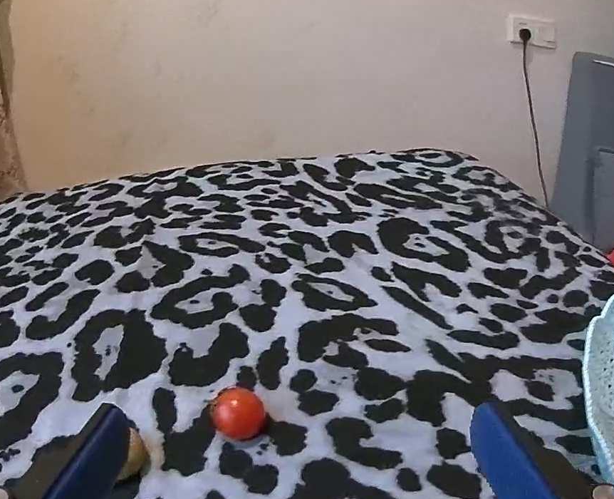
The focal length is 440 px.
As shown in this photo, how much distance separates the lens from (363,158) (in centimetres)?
52.7

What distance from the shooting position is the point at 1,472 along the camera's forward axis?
17.8cm

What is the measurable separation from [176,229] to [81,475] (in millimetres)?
333

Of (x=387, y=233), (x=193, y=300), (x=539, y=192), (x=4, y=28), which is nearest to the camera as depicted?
(x=193, y=300)

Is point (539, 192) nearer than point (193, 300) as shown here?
No

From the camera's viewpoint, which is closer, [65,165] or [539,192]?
[65,165]

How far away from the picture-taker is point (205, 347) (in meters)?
0.266

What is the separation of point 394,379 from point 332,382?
0.036 meters

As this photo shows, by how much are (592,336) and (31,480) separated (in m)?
0.250

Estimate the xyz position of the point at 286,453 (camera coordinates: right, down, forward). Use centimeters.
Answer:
(-1.0, 10.3, 20.6)

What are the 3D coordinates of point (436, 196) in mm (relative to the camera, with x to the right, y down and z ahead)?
(136, -57, 444)

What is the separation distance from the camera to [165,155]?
1.161m

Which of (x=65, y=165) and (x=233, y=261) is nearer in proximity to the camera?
(x=233, y=261)

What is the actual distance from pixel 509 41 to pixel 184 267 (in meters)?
1.205

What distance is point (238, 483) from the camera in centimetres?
19.1

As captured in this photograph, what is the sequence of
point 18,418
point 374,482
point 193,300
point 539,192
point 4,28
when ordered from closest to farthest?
point 374,482
point 18,418
point 193,300
point 4,28
point 539,192

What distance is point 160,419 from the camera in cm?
22.1

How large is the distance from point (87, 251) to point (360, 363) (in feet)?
0.856

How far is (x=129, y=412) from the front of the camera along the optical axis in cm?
22.3

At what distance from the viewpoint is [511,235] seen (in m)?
0.376

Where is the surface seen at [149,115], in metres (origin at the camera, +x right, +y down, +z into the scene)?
(-0.423, -0.370, 1.102)

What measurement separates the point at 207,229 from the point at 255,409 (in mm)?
215

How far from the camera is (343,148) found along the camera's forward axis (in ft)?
3.956
